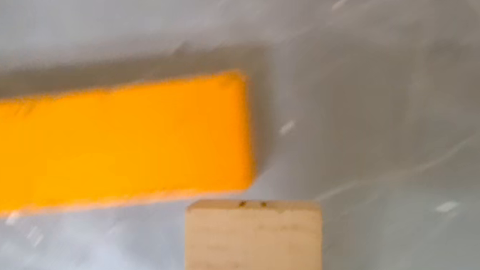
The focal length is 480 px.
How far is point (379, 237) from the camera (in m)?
0.136
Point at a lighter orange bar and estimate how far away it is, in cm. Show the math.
Pixel: (137, 142)
Edge pixels: (82, 92), (97, 205)
Size in the image = √((97 − 82)² + (205 − 92)²) = 114 px
True size ≈ 2.8 cm
Distance = focal length × true size / size in the image = 480 × 2.8 / 114 = 11.8 cm
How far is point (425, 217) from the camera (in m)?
0.134
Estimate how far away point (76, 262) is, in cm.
14.6
